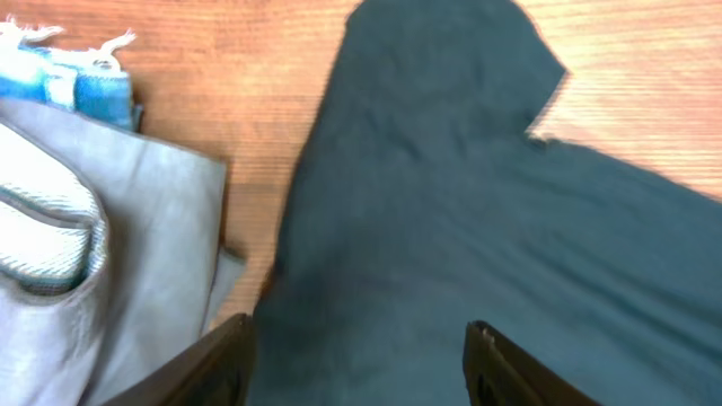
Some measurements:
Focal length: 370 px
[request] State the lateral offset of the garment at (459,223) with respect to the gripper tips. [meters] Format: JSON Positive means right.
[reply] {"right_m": 0.07}
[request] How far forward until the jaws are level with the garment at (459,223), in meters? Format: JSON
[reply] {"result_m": 0.15}
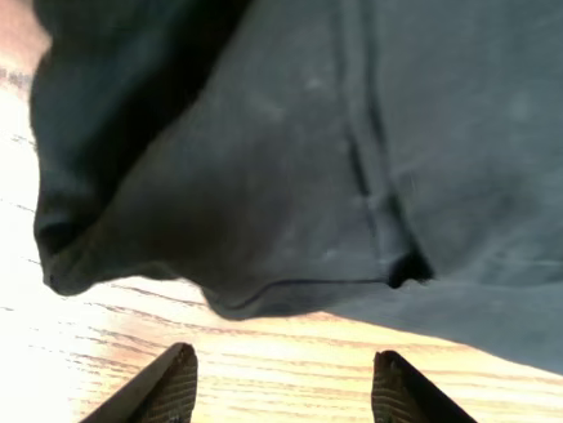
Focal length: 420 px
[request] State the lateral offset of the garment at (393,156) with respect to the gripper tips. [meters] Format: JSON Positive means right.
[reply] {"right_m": 0.03}
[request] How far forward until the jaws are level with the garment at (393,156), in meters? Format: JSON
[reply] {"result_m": 0.03}
